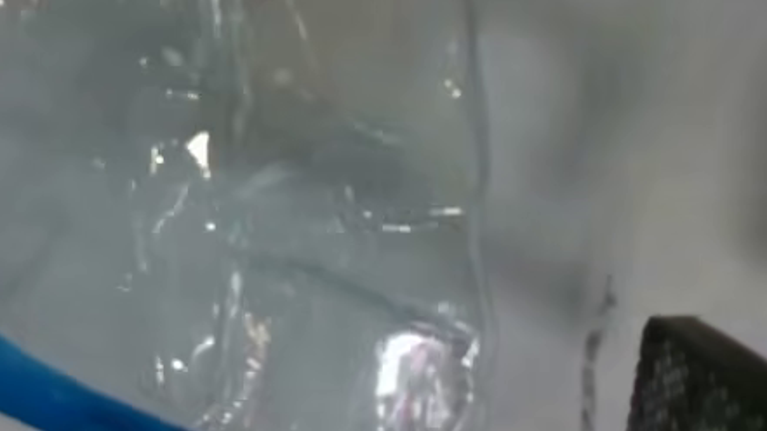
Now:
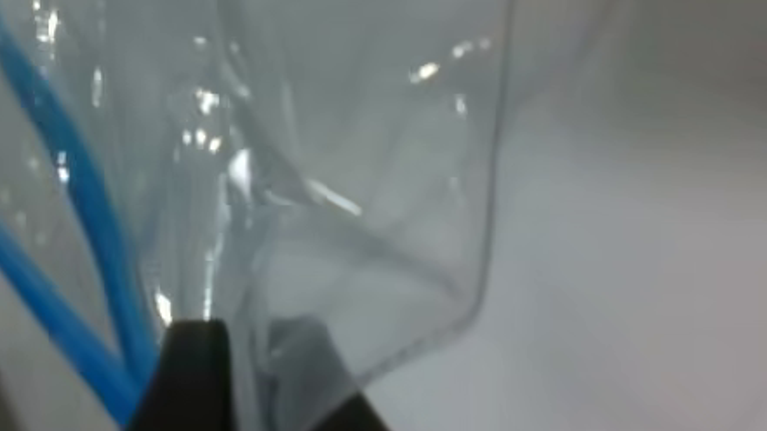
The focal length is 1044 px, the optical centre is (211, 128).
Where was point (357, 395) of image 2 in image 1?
on the gripper
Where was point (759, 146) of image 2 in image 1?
[447, 113]
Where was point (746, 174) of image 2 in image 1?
[439, 135]
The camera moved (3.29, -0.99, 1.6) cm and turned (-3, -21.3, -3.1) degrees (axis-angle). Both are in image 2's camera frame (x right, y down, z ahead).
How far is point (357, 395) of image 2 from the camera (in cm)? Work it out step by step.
Same point in image 1: it moves with the camera, so can't triangulate
Depth by eye: about 9.8 cm
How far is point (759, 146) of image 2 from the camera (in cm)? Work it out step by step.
Same point in image 1: (447, 113)
Lens distortion: too large to triangulate
Depth by eye: about 13.7 cm
